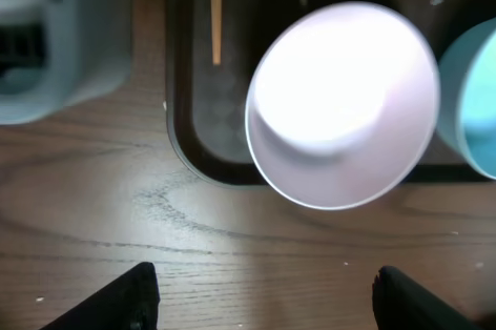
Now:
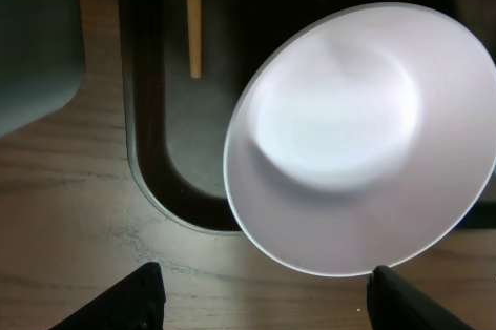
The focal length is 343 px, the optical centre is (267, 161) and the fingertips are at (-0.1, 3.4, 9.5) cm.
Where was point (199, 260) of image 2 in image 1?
[214, 218]
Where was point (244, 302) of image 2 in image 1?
[251, 257]
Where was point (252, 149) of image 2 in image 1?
[260, 121]
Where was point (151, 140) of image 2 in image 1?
[182, 112]
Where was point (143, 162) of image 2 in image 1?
[176, 129]
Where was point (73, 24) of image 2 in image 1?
[128, 26]
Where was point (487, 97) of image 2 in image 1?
[424, 74]
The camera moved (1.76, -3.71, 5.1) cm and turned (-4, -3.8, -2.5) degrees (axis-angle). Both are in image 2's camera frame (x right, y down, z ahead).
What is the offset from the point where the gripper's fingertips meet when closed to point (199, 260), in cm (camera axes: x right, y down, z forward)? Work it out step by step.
Match in image 1: (214, 218)
Lens distortion: small
Without the rotation = (214, 218) rotated by (4, 3.8, 2.5) degrees = (236, 191)
Disparity in y = 191 - 260 = -69 px
Pixels from centre = 191 - 161 = 30 px
Depth = (focal length · move down - pixels from centre · move ahead) / disparity = (343 · (-3.71) - 30 · 5.1) / (-69) = (-1272.53 - 153) / (-69) = -1425.53 / (-69) = 20.7 cm
Right of the camera = (x - centre x) · depth / focal length = (199 - 267) · 20.7 / 343 = -4.1 cm
Down from the camera = (y - centre y) · depth / focal length = (260 - 161) · 20.7 / 343 = 6.0 cm
Offset = (right, down, depth) - fingertips = (-4.1, 6.0, 20.7) - (-0.1, 3.4, 9.5) = (-4.0, 2.6, 11.2) cm
If I closed now, would that point be between the fingertips? no
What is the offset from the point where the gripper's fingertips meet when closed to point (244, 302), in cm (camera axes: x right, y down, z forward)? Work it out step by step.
Match in image 1: (251, 257)
Lens distortion: small
Without the rotation = (251, 257) rotated by (4, 3.8, 2.5) degrees = (270, 231)
Disparity in y = 231 - 302 = -71 px
Pixels from centre = 231 - 161 = 70 px
Depth = (focal length · move down - pixels from centre · move ahead) / disparity = (343 · (-3.71) - 70 · 5.1) / (-71) = (-1272.53 - 357) / (-71) = -1629.53 / (-71) = 23.0 cm
Right of the camera = (x - centre x) · depth / focal length = (244 - 267) · 23.0 / 343 = -1.5 cm
Down from the camera = (y - centre y) · depth / focal length = (302 - 161) · 23.0 / 343 = 9.5 cm
Offset = (right, down, depth) - fingertips = (-1.5, 9.5, 23.0) - (-0.1, 3.4, 9.5) = (-1.4, 6.1, 13.5) cm
If I closed now, would that point be between the fingertips? no
